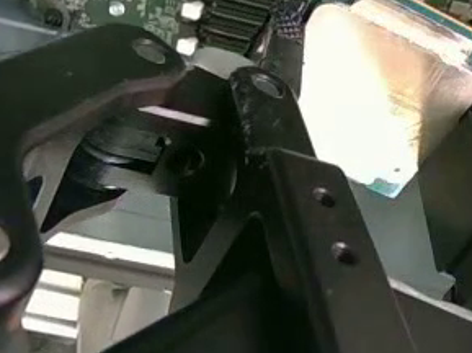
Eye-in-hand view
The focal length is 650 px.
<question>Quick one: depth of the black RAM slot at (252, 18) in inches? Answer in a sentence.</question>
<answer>The estimated depth of the black RAM slot at (252, 18) from the camera is 13.0 inches.</answer>
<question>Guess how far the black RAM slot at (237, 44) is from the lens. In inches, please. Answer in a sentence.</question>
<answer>The camera depth at the black RAM slot at (237, 44) is 13.4 inches.</answer>
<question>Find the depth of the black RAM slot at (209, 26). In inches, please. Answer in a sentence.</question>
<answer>The range from the camera to the black RAM slot at (209, 26) is 13.0 inches.</answer>
